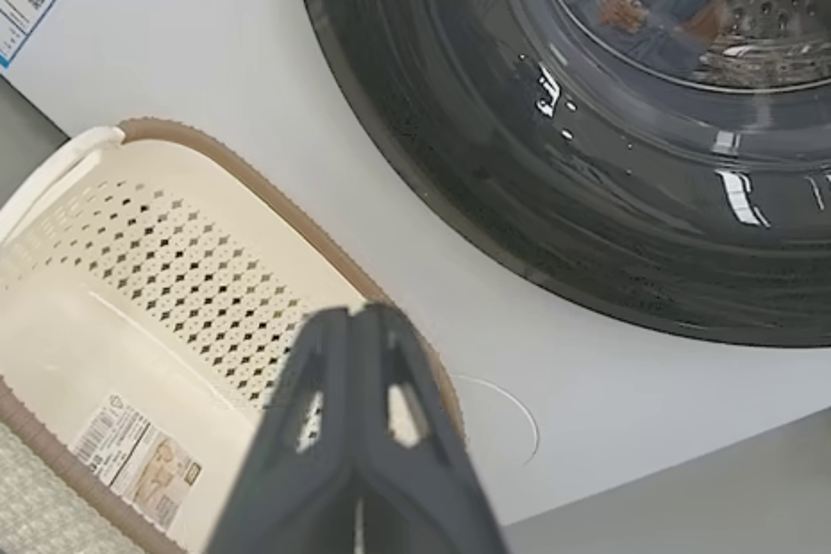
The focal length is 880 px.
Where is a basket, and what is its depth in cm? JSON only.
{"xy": [147, 272], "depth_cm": 56.8}
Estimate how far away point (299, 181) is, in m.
0.557
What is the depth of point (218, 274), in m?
0.565
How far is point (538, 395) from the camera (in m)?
0.597
